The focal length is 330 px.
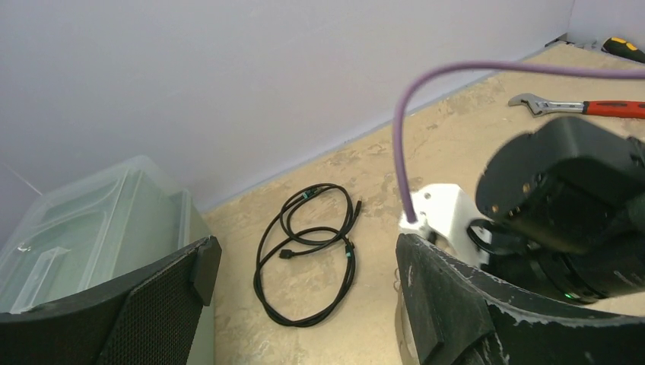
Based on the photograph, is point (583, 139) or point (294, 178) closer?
point (583, 139)

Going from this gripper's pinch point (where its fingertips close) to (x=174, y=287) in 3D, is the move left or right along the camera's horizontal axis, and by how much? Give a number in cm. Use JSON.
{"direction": "left", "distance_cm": 3.9}

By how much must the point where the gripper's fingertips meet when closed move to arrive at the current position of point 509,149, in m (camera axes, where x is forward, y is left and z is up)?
(0.053, -0.121, 0.046)

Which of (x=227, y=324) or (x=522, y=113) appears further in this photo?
(x=522, y=113)

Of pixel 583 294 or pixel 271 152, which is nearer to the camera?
pixel 583 294

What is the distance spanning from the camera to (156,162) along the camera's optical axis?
2.108 ft

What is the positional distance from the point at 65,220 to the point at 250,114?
0.35m

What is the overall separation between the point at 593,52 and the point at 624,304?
620 mm

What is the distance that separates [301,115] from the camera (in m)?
0.69

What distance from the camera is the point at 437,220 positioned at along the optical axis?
0.24m

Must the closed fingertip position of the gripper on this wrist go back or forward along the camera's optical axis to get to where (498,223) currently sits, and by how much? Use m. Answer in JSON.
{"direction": "forward", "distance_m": 0.040}

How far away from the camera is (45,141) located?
55.3cm

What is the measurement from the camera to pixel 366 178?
24.96 inches

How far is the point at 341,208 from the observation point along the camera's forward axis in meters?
0.60

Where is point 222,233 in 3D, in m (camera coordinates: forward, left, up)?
(0.639, 0.206, -0.095)

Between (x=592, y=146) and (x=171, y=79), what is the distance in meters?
0.59

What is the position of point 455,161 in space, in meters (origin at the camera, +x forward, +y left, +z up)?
(0.599, -0.236, 0.044)

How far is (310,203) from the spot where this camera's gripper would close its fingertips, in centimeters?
48.1

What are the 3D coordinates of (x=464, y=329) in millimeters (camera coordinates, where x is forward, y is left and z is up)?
(80, -34, -35)

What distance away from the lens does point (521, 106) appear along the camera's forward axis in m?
0.65

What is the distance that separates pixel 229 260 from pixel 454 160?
0.45 meters

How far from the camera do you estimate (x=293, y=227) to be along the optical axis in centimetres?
59.8

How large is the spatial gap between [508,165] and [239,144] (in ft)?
1.87

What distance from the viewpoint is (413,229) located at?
9.79 inches

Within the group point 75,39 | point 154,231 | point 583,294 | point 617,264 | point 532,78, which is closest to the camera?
point 617,264

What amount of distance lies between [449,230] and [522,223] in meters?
0.06

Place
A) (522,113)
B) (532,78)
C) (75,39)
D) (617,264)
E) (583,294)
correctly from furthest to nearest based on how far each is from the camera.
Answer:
(532,78), (522,113), (75,39), (583,294), (617,264)
